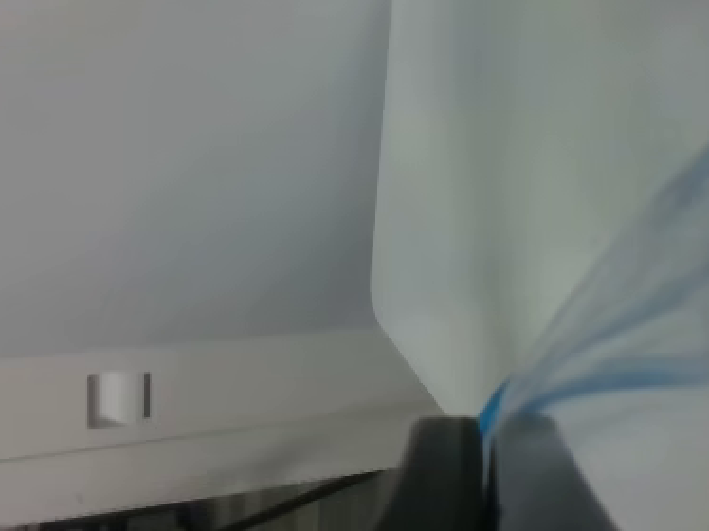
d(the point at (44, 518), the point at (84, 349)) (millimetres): 672
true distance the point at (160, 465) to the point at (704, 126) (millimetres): 1147
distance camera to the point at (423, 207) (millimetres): 716
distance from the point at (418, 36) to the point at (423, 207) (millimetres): 105
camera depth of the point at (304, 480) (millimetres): 1579
